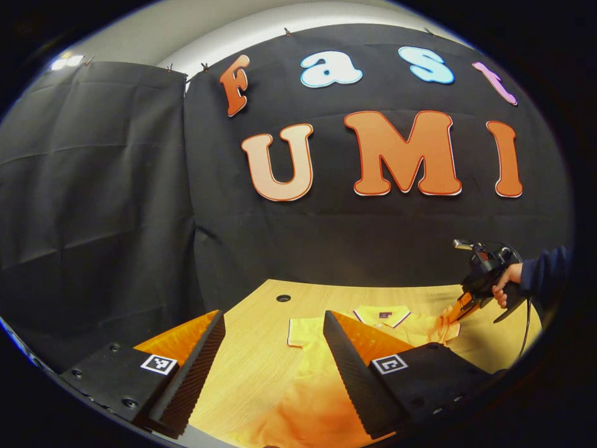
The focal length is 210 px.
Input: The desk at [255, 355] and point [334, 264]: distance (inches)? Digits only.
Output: 19.6
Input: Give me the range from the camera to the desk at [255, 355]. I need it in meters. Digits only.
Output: 0.386
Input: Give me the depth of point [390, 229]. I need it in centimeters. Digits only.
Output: 67.0
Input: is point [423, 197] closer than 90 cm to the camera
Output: Yes
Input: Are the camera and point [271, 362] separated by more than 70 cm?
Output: No
